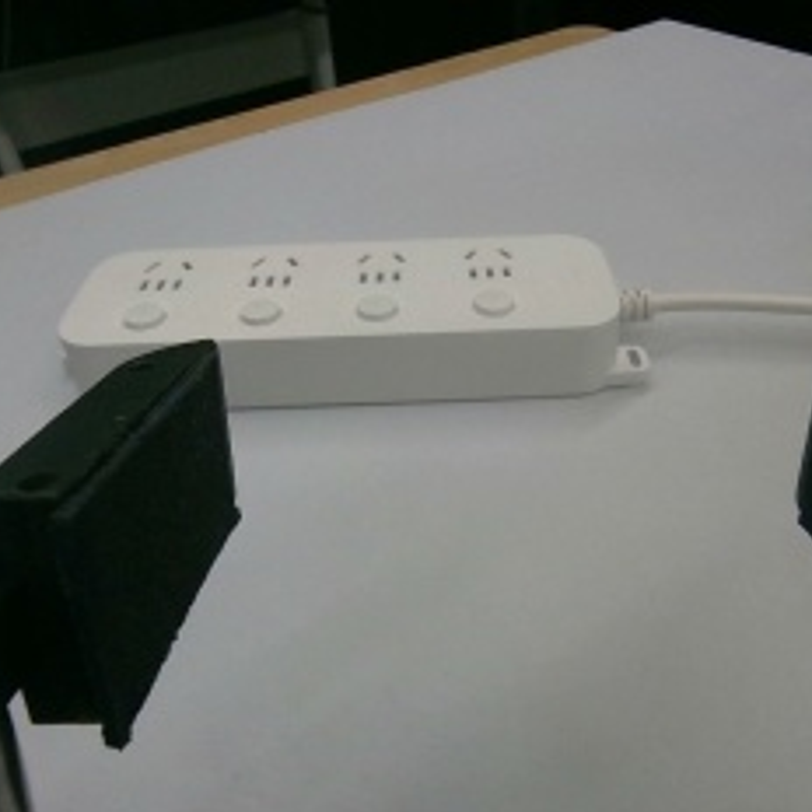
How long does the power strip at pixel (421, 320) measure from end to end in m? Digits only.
0.198
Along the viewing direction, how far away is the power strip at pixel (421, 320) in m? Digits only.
0.271
